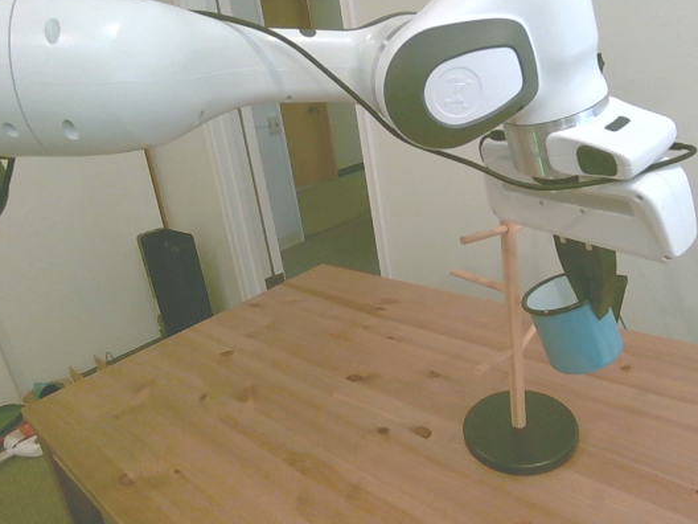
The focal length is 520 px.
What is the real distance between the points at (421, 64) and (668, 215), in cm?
20.5
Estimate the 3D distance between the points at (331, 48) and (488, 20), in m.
0.153
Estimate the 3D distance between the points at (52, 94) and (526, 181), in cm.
36.5
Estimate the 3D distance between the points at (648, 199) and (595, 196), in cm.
5.4
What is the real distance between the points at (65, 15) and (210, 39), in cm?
9.5
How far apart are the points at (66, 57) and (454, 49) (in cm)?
22.9
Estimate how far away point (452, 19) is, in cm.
35.2
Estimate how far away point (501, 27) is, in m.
0.346
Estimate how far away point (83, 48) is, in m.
0.296
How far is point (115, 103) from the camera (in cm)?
31.0
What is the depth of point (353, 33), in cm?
45.4
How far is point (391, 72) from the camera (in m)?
0.353
